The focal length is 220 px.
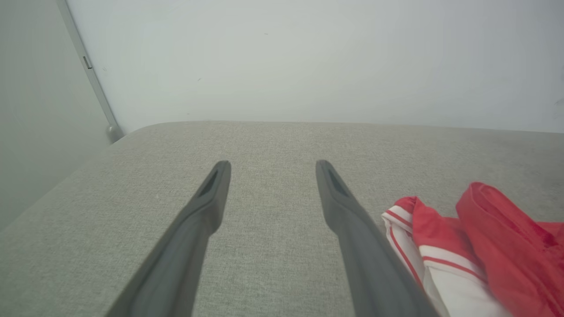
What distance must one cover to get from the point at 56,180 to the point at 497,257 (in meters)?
0.875

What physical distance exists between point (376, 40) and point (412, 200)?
49.2 centimetres

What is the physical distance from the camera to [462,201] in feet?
0.599

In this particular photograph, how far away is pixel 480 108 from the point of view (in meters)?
0.609

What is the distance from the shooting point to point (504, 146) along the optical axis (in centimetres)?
36.1

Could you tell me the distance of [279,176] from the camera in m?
0.298

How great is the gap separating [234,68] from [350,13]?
335 millimetres

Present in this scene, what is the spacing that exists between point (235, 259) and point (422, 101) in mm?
659

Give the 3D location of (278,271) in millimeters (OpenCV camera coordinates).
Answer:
(-3, 108, 192)

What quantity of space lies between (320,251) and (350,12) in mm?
554

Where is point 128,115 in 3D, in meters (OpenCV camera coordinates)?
(-0.541, -0.128, 0.745)

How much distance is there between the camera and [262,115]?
0.689 meters

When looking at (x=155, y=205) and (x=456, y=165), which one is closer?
(x=155, y=205)

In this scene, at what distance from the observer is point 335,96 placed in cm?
63.3

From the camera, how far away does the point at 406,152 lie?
0.344m

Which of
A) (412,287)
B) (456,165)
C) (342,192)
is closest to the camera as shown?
(412,287)

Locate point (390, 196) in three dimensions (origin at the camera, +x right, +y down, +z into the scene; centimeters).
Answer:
(13.2, 5.5, 26.1)

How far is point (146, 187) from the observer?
28.8 centimetres

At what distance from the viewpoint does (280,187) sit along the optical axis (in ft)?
0.916

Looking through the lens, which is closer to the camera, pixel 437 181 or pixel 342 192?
pixel 342 192

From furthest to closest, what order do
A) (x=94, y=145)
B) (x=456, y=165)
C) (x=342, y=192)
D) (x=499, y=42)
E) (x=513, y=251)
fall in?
(x=94, y=145)
(x=499, y=42)
(x=456, y=165)
(x=513, y=251)
(x=342, y=192)

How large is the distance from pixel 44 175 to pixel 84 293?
22.43 inches

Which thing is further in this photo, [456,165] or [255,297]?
[456,165]
